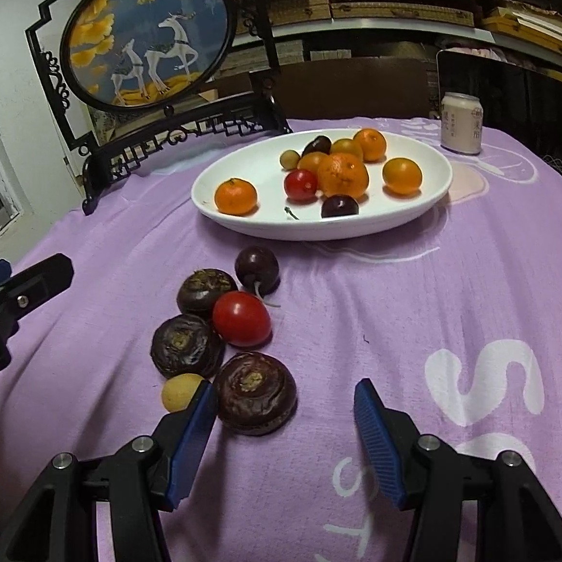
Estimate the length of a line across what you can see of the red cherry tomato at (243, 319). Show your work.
Physical size ≈ 3.2 cm
Opposite edges: (212, 319), (270, 319)
Size in the image = 270 − 212 = 58 px
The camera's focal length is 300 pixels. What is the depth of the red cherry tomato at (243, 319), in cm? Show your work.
Depth = focal length × physical size / size in the image = 300 × 3.2 / 58 = 16.6 cm
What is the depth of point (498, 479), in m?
0.056
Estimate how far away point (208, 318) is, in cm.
17.1
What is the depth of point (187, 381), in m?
0.134
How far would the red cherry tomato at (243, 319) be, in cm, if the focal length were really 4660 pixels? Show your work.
Depth = focal length × physical size / size in the image = 4660 × 3.2 / 58 = 257.1 cm
